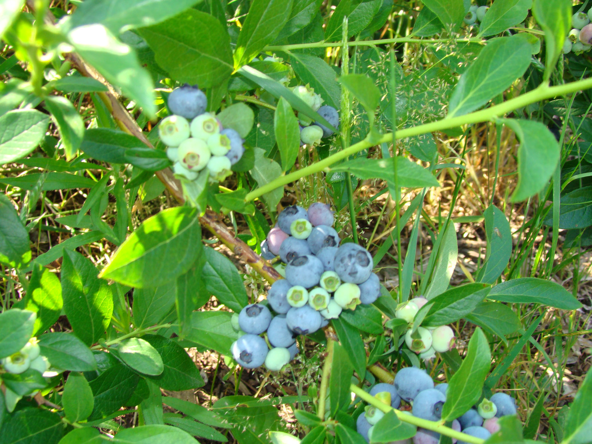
check: width of the blueberry located at (412, 382) < 2.8 centimeters?

Yes.

Let me know the length of the blueberry cluster located at (304, 286).

7.6 centimeters.

the pale green berry located at (194, 154) broader than 3.1 centimeters

No.

Is the breadth of the blueberry cluster located at (304, 286) smaller than 6.8 centimeters?

Yes.

Roughly how long would you say the green leaf located at (388, 171) is?

4.5 centimeters.

What's the camera depth reading for the green leaf located at (388, 171)?

29.3 centimeters.

